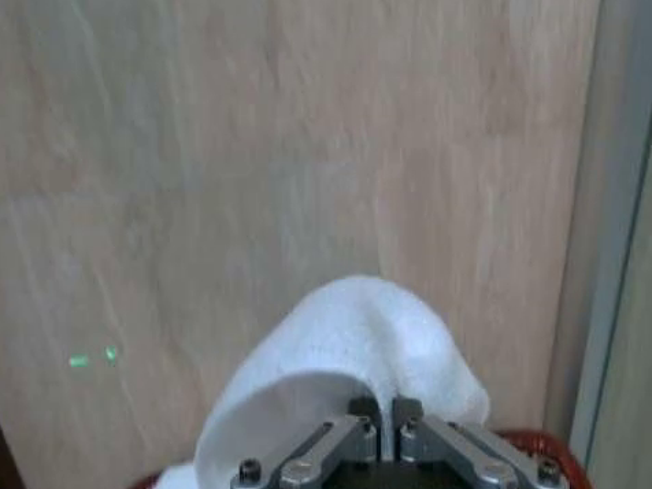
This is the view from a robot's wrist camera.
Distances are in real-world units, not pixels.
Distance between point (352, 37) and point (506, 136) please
about 12.7 cm

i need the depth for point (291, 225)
about 32.5 cm

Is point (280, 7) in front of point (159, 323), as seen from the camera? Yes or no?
yes

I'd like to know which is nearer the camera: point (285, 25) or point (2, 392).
point (285, 25)

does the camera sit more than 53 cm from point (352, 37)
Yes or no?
no

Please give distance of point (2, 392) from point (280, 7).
about 29.0 cm

